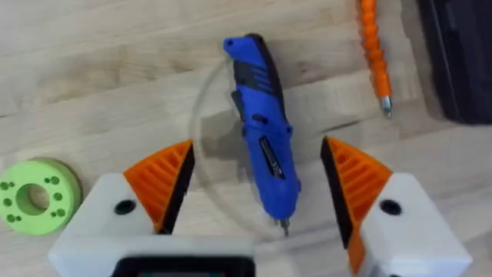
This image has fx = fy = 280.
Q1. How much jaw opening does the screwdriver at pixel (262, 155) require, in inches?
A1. about 2.1 inches

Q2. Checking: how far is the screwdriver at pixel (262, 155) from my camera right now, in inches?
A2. about 12.0 inches

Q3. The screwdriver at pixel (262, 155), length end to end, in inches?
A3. about 8.1 inches

